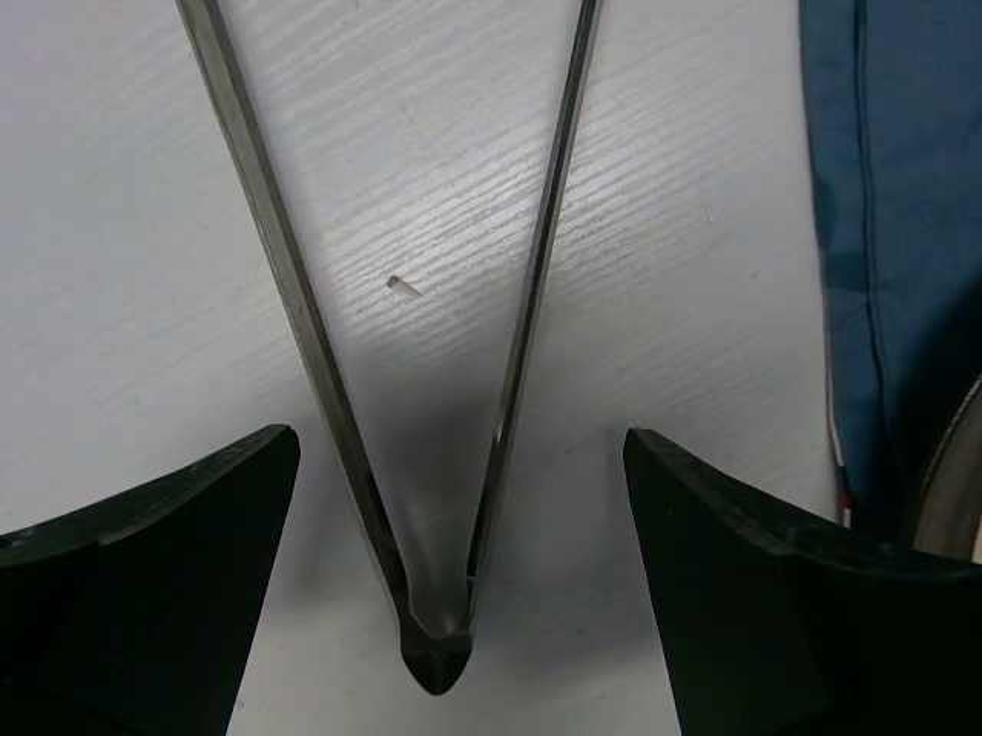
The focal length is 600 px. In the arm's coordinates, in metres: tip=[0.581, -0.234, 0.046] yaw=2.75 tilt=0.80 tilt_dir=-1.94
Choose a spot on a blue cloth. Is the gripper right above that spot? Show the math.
Blue cloth: at (892, 68)
Where the gripper would land: (463, 425)
Error right in the picture ≈ 0.111 m
Error up in the picture ≈ 0.096 m
Picture right, in the arm's axes = (cos(yaw), sin(yaw)) = (cos(2.75), sin(2.75)) = (-0.924, 0.382)
Picture up, in the arm's axes = (-sin(yaw), cos(yaw)) = (-0.382, -0.924)
Move = error right × picture right + error up × picture up = 0.111 × (-0.924, 0.382) + 0.096 × (-0.382, -0.924) = (-0.139, -0.046) m
Goal = tip + move = (0.581, -0.234) + (-0.139, -0.046) = (0.442, -0.280) m
Length of the move = √((-0.139)² + (-0.046)²) = 0.146 m
Lined up (within 0.02 m)? 0.146 ≥ 0.02, so no
